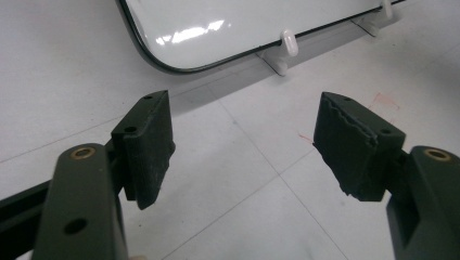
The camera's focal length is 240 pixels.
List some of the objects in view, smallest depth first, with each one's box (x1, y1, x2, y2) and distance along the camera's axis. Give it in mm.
- glass panel: [120, 0, 381, 73], 148 mm
- white plastic hook: [258, 29, 298, 76], 209 mm
- white plastic hook: [353, 0, 394, 37], 290 mm

